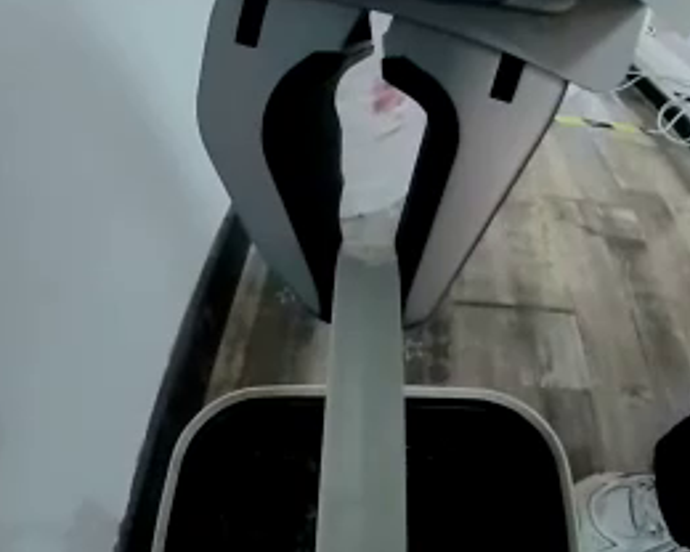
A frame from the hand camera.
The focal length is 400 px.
the handle seen at (356,465) compared to the point at (128,465), nearer - The handle seen at (356,465)
the point at (49,452) to the bin seen at (171,529) dist - 14.4 centimeters
the bin seen at (171,529) z distance from camera - 20.2 centimeters
